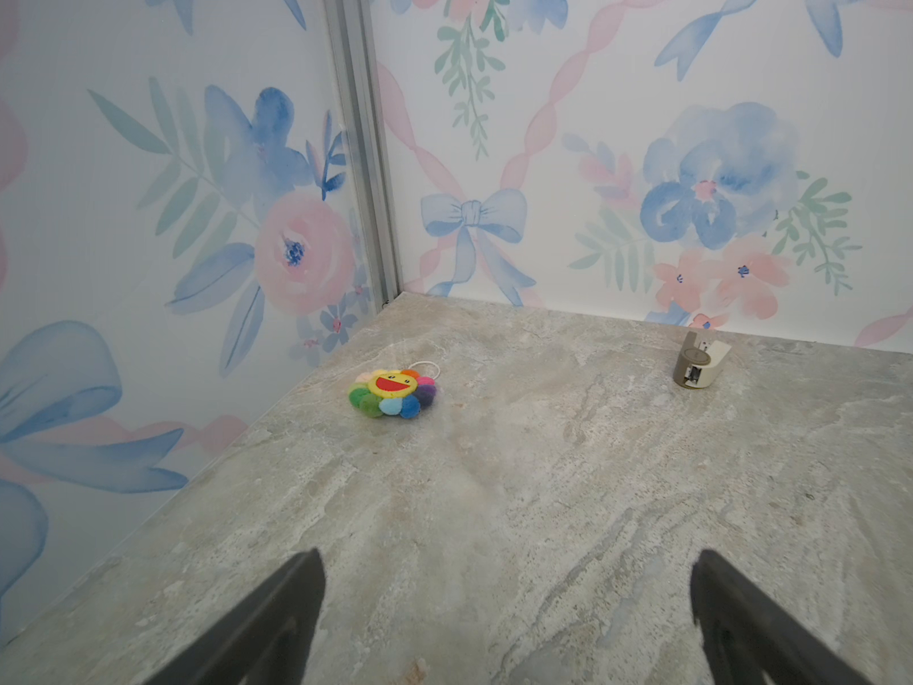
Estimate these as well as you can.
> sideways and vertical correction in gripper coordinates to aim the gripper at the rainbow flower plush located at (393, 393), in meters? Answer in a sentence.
Move 0.092 meters left and 0.081 meters down.
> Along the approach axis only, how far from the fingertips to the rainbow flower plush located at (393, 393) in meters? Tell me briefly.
Around 0.199 meters forward.
